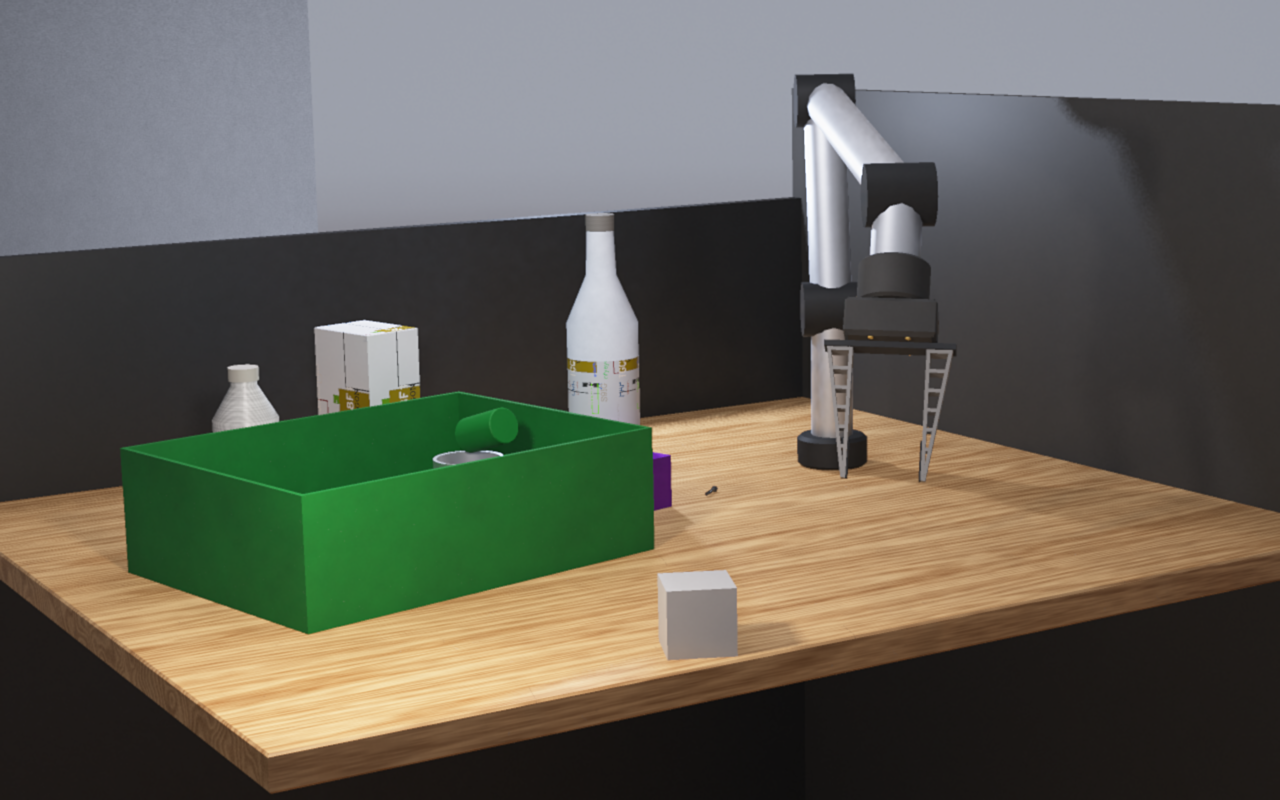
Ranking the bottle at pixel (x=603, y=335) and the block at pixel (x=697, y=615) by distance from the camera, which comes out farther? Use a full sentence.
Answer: Between the bottle at pixel (x=603, y=335) and the block at pixel (x=697, y=615), the more distant from the lens is the bottle.
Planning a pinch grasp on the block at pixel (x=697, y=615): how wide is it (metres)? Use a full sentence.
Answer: Width-wise, the block at pixel (x=697, y=615) comes in at 0.06 m.
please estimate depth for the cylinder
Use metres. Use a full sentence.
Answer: The distance from the camera to the cylinder is 2.12 m.
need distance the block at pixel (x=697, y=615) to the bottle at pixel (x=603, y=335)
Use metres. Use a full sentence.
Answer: As the crow flies, the block at pixel (x=697, y=615) to the bottle at pixel (x=603, y=335) is 0.60 m.
